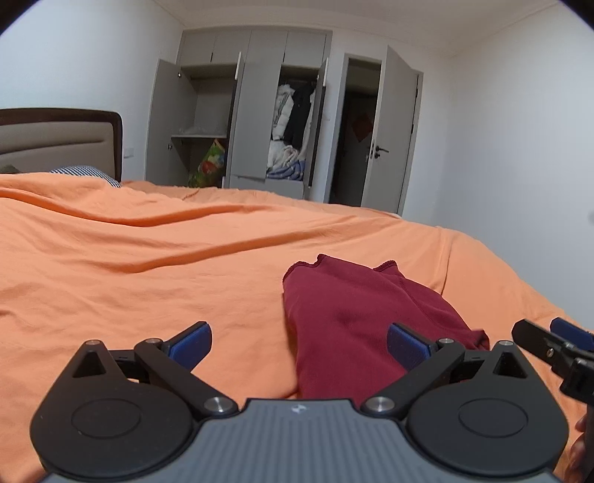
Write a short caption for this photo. Gripper facing folded garment in bedroom
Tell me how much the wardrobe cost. I can't tell the wardrobe's price from a photo.
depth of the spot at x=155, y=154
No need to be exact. 9ft
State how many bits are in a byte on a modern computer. Eight bits
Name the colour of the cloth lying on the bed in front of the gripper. Dark red (maroon)
